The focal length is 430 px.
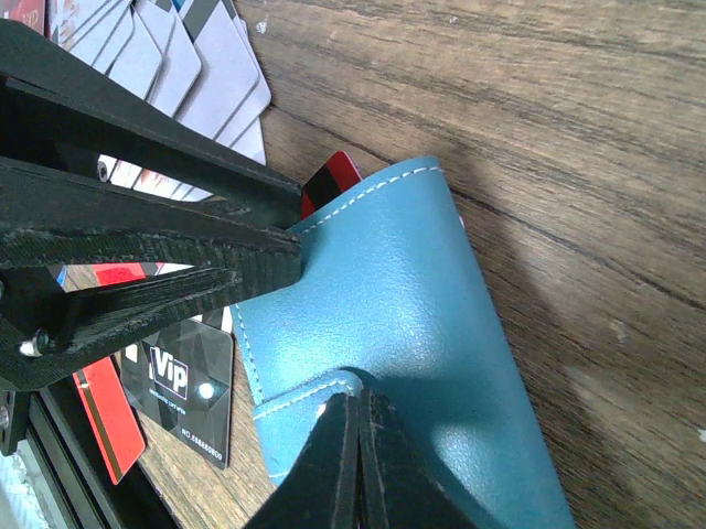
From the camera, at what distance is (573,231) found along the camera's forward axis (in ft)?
0.286

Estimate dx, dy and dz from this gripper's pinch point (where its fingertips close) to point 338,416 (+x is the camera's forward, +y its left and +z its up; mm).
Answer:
(-15, 4, 6)

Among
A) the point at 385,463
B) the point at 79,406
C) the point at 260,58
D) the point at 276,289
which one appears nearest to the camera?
the point at 385,463

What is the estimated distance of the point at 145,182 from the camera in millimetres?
183

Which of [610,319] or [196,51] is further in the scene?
[196,51]

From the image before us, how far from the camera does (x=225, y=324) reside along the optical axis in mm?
158

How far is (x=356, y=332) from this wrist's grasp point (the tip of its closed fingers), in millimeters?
19

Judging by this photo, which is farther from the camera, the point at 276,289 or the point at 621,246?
the point at 276,289

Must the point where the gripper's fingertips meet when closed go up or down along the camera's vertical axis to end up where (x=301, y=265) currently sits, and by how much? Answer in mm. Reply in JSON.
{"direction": "up", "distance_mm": 34}

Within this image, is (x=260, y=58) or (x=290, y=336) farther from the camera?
(x=260, y=58)

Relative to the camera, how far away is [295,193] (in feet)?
0.366

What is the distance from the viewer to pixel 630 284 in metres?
0.082

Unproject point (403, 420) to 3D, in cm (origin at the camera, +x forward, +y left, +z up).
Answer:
(9.0, -1.1, -3.3)

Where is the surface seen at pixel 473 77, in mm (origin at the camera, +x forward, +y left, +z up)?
(98, -28, 43)

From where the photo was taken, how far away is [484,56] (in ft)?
0.316

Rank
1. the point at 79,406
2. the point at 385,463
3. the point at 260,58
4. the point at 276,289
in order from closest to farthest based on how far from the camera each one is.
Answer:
1. the point at 385,463
2. the point at 276,289
3. the point at 260,58
4. the point at 79,406

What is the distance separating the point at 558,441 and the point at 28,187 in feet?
0.378

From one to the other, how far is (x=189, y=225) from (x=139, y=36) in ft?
0.447

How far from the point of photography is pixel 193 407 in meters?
0.173

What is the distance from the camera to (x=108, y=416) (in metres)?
0.224

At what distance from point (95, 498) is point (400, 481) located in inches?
10.22

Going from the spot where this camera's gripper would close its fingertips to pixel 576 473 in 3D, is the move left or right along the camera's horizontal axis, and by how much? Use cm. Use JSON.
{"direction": "right", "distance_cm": 4.6}

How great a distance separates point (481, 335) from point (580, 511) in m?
0.044

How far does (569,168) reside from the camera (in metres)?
0.087

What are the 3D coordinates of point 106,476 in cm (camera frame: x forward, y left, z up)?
(23.3, 13.4, -11.6)

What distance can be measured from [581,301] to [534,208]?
0.021 m
